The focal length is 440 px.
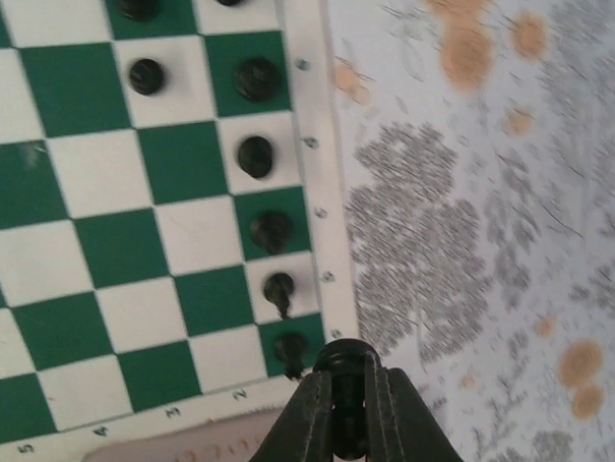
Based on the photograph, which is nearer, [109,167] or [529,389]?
[109,167]

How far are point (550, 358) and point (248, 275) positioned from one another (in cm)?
22.6

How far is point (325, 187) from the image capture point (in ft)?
0.76

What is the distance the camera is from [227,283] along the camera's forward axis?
0.775ft

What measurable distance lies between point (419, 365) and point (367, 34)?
0.655ft

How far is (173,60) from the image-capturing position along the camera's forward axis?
202mm

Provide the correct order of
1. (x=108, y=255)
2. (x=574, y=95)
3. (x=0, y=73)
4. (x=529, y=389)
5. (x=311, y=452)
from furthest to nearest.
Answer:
(x=529, y=389)
(x=574, y=95)
(x=108, y=255)
(x=0, y=73)
(x=311, y=452)

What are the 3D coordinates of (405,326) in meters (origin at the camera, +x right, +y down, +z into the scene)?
(0.061, 0.059, 0.266)

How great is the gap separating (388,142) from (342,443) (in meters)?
0.17

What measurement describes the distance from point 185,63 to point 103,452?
0.697 feet

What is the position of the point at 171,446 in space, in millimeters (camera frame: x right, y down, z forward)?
(-78, 124, 257)

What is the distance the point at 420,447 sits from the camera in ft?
0.19

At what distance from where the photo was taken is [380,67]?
0.720ft

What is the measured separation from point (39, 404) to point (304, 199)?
0.569 feet

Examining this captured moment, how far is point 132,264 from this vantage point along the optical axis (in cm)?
22.4

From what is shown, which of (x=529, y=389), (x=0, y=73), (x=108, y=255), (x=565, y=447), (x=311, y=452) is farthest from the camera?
(x=565, y=447)

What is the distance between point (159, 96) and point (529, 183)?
210 millimetres

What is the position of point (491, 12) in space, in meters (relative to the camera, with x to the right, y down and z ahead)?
(0.097, -0.114, 0.222)

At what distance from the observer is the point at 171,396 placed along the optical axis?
0.816 ft

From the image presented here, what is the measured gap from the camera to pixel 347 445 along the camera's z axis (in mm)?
89

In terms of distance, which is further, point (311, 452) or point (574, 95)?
point (574, 95)

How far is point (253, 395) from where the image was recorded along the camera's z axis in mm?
259

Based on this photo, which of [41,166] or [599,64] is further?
[599,64]
